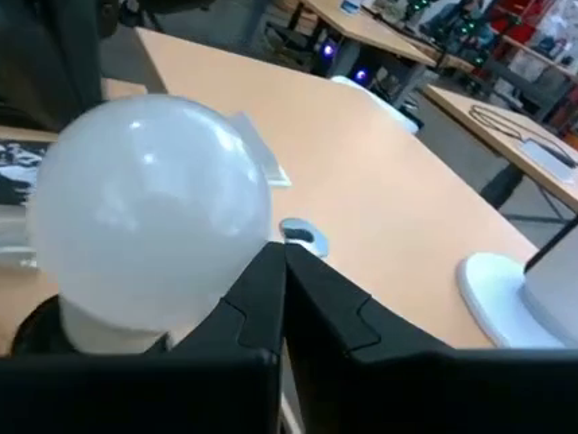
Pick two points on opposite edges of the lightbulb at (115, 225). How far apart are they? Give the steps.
Actual size ≈ 6.8 cm
Opposite edges: (35, 251), (265, 179)
Apparent size = √((265 − 35)² + (251 − 179)²) = 241 px
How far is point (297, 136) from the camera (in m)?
0.868
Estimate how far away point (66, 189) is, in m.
0.115
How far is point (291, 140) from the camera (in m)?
0.838
